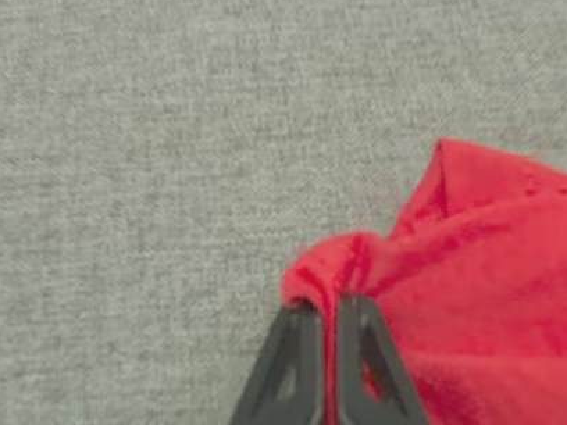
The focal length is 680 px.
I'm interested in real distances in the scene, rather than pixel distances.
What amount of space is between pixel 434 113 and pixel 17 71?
0.258ft

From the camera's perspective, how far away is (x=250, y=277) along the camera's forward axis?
0.105 metres

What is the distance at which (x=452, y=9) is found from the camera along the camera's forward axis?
13.8 centimetres

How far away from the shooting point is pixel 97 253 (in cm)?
10.9

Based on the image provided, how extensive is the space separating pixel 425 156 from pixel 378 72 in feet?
0.069

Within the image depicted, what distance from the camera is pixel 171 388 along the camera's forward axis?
9.6 centimetres

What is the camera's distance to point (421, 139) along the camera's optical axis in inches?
4.70

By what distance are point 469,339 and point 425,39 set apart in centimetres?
6.3

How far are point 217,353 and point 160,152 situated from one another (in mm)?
40

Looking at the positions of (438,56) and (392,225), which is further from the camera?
(438,56)

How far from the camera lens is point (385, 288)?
10.3 centimetres

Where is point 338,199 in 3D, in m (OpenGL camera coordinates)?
(0.009, 0.002, -0.113)

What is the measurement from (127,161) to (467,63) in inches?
2.57

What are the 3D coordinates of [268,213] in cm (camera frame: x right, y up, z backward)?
(-0.2, 0.0, -11.2)

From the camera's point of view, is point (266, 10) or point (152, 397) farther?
point (266, 10)

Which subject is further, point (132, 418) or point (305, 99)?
point (305, 99)

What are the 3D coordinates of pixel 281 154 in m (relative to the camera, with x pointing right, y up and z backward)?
(0.000, 0.010, -0.119)

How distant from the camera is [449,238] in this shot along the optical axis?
0.104 metres

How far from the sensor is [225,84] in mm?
128

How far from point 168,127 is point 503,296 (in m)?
0.064

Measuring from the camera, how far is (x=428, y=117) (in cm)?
12.2
